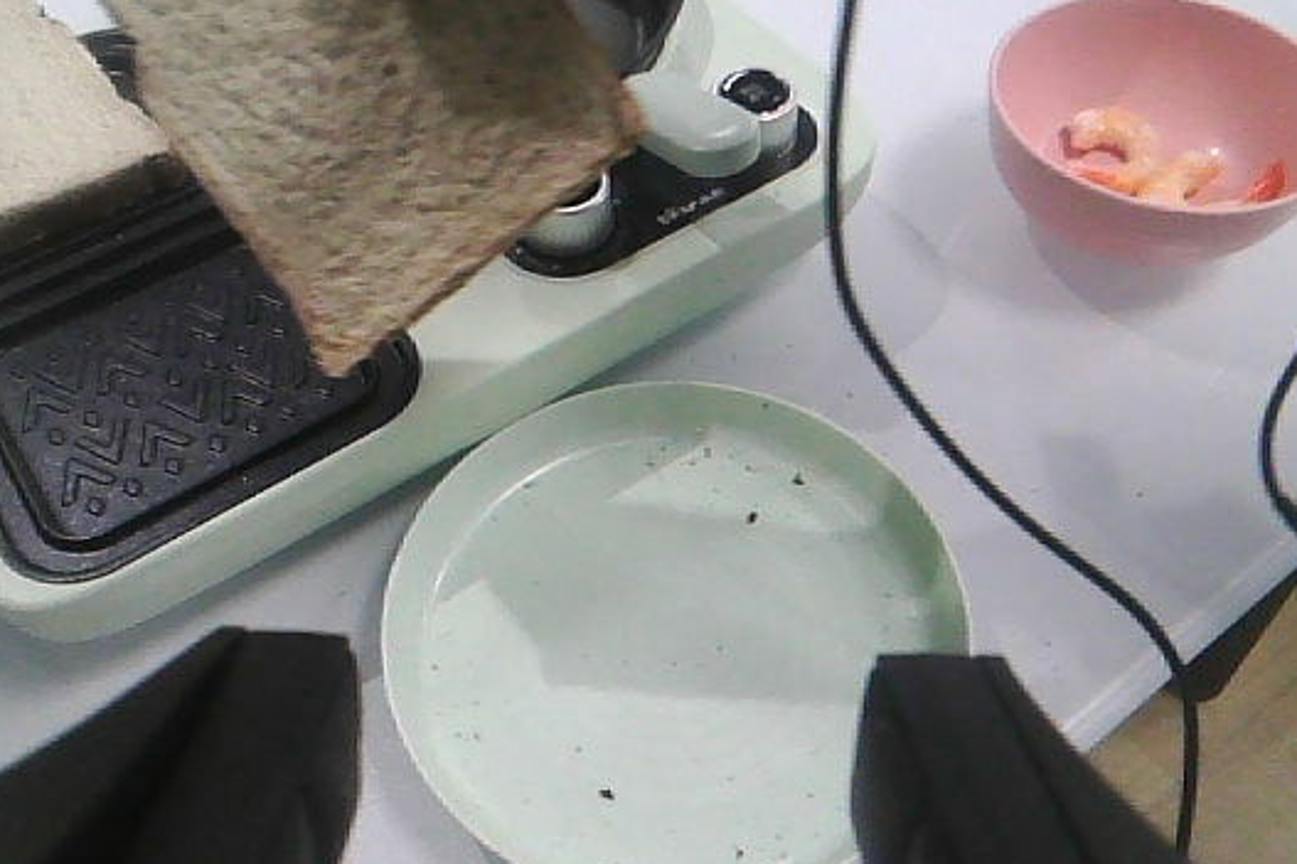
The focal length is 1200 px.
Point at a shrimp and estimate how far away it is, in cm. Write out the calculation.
Location: (1113, 131)
Edges: (1074, 150), (1157, 150)
Apparent size = 1157 - 1074 = 83 px
Actual size ≈ 3.4 cm
Depth = focal length × actual size / apparent size = 1200 × 3.4 / 83 = 49.2 cm
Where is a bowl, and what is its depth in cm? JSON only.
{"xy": [1221, 84], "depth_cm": 50.9}
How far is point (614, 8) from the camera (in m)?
0.510
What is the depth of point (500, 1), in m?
0.280
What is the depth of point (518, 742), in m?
0.374
